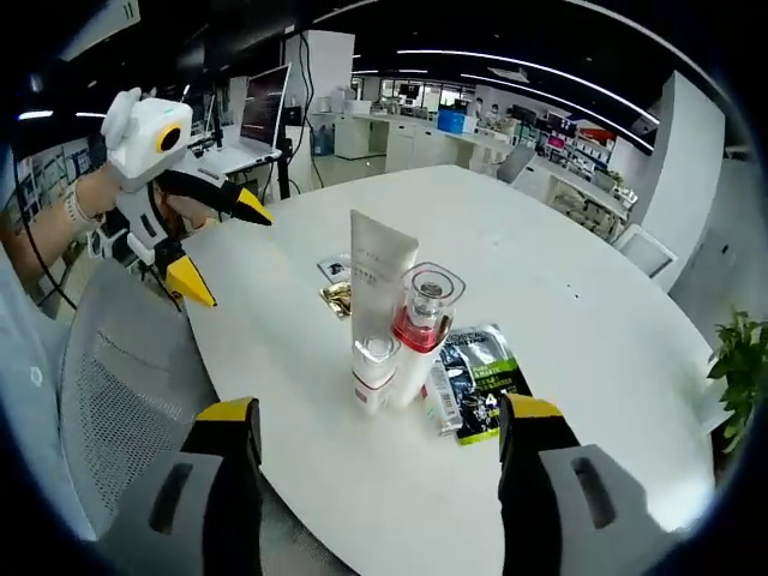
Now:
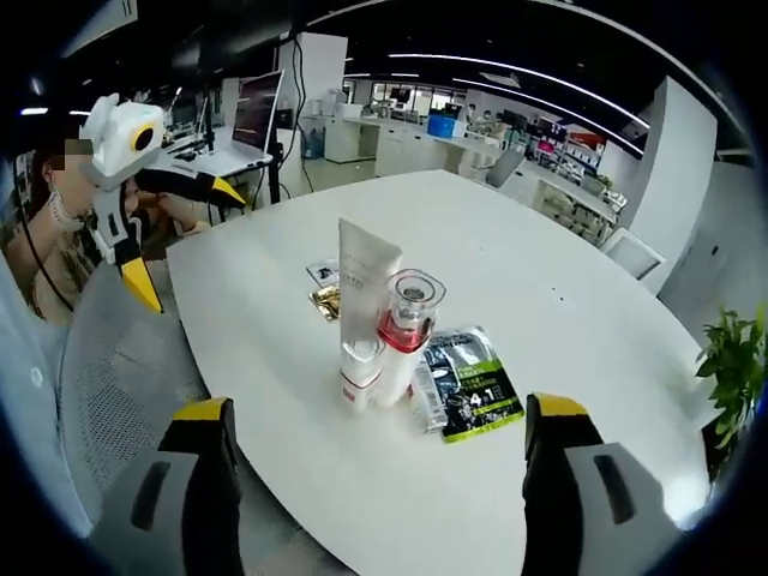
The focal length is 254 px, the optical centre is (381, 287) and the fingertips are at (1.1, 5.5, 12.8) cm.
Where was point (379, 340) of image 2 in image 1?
[394, 339]
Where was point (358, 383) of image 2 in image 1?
[370, 384]
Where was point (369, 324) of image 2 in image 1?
[383, 322]
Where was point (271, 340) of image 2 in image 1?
[281, 338]
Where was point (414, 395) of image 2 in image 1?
[428, 396]
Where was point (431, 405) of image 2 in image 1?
[445, 406]
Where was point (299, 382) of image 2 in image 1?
[309, 381]
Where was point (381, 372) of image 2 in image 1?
[394, 372]
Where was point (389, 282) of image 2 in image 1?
[405, 277]
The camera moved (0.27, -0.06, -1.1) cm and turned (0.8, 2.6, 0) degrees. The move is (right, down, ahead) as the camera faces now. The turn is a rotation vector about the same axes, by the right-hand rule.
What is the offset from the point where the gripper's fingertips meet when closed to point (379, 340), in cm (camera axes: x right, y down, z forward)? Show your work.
Match in image 1: (394, 339)
Lens distortion: small
With the camera's turn undone = (394, 339) rotated by (-0.8, -2.6, 0) degrees = (382, 343)
Disparity in x = 382 - 379 = 3 px, too small to triangulate
Depth ≈ 19.1 cm
Right of the camera = (x - centre x) · depth / focal length = (379 - 381) · 19.1 / 254 = -0.2 cm
Down from the camera = (y - centre y) · depth / focal length = (340 - 287) · 19.1 / 254 = 4.0 cm
From the fingertips = (right, down, depth) - fingertips = (-0.2, 4.0, 19.1) - (1.1, 5.5, 12.8) = (-1.3, -1.5, 6.3) cm
Would the fingertips close on that exact spot? no
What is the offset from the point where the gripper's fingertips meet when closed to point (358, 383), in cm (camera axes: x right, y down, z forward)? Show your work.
Match in image 1: (370, 384)
Lens distortion: small
With the camera's turn undone = (370, 384) rotated by (-0.8, -2.6, 0) degrees = (358, 388)
Disparity in y = 388 - 383 = 5 px, too small to triangulate
Depth ≈ 19.6 cm
Right of the camera ≈ -1.9 cm
Down from the camera ≈ 7.8 cm
From the fingertips = (right, down, depth) - fingertips = (-1.9, 7.8, 19.6) - (1.1, 5.5, 12.8) = (-3.0, 2.3, 6.8) cm
Would the fingertips close on that exact spot? no
